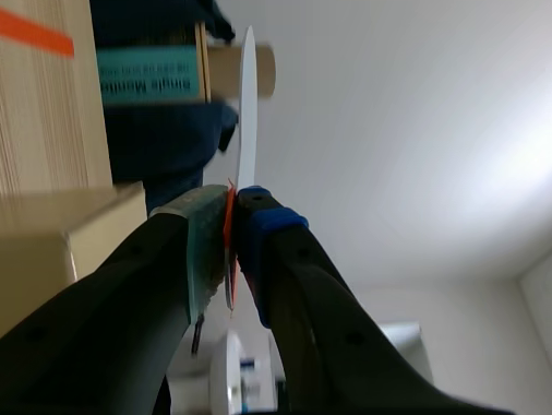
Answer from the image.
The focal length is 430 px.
Roughly how much farther back than point (151,253) is point (534,398)? Answer in a sentence. Answer: Subtracting the depth of point (151,253) from that of point (534,398) gives 226.9 centimetres.
Give the depth of point (301,22) relative to the camera. Answer in a sentence. Answer: The scene depth at point (301,22) is 103.5 centimetres.
Need depth of point (354,35) from the camera. Answer in a sentence. Answer: The camera sees point (354,35) at a depth of 107.4 centimetres.
What's the distance from my viewpoint to point (551,192)? Answer in a sentence. Answer: The range from the camera to point (551,192) is 174.8 centimetres.
How much is the distance from point (534,398) to point (551,192)? Answer in a sentence. Answer: A string stretched from point (534,398) to point (551,192) would measure 128.8 centimetres.
Along the viewing direction, how far away is point (84,129)? Answer in a sentence. Answer: The range from the camera to point (84,129) is 42.2 centimetres.
